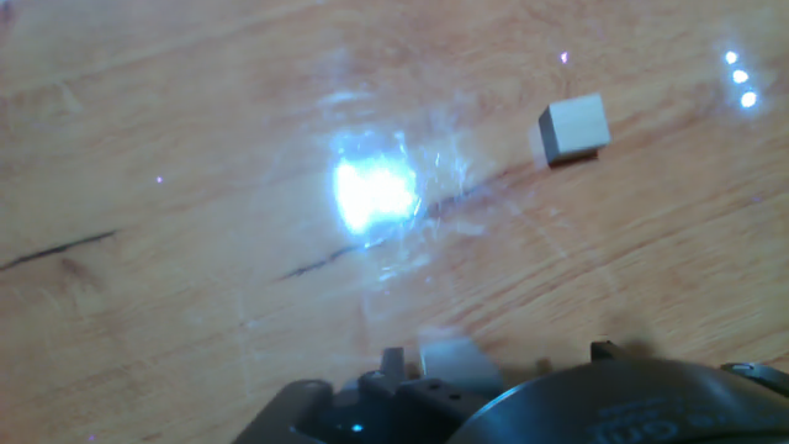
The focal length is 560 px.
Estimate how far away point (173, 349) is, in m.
0.35
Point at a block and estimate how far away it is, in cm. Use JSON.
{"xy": [573, 123], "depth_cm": 32.4}
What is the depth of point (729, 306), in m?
0.35
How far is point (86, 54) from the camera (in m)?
0.36
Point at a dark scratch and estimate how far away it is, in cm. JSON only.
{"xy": [96, 238], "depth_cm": 35.2}
